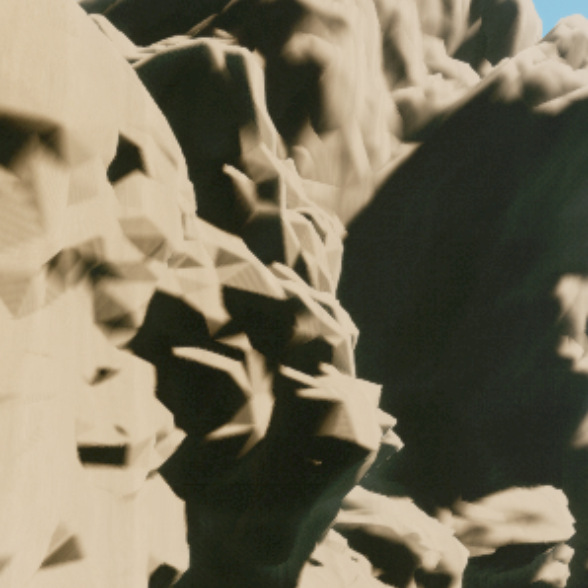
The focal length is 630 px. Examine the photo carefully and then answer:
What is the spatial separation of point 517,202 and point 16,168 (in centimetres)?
2573

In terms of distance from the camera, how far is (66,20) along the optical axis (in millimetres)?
8496

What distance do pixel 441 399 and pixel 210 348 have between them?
774 inches

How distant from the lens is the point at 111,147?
9964 mm

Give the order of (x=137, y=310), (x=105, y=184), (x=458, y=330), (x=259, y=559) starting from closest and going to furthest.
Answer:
1. (x=105, y=184)
2. (x=137, y=310)
3. (x=259, y=559)
4. (x=458, y=330)

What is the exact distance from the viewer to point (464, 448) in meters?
28.5

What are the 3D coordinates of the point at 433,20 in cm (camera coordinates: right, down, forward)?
(618, -1215, 2977)

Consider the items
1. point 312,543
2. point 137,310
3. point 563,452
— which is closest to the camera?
point 137,310

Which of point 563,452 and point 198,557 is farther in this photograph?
point 563,452

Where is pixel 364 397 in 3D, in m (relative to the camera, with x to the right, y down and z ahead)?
(1.51, 2.29, 13.72)

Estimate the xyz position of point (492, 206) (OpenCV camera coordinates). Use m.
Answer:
(8.54, -3.70, 28.25)

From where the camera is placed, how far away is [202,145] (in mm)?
15322

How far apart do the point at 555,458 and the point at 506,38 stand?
70.8 ft

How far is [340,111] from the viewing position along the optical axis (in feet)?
75.1

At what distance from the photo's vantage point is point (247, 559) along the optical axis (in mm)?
14152

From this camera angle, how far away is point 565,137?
93.3ft

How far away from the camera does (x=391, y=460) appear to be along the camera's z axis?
28.0m

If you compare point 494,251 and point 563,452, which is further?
point 563,452

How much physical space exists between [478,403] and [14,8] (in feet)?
91.2

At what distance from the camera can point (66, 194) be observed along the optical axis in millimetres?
8474

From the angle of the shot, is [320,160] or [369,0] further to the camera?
[369,0]

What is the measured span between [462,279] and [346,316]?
14.0 metres

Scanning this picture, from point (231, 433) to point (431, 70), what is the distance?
22.4 m
